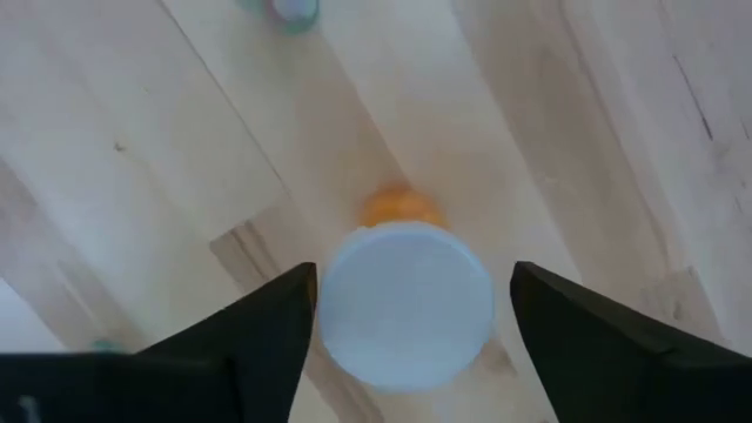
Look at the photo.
<question>how wide the white cap at pixel column 405, row 300 is? Report lengths in centimetres. No need to be exact. Reply in plain English.</question>
<answer>A gripper closing on the white cap at pixel column 405, row 300 needs an opening of about 4 cm.</answer>
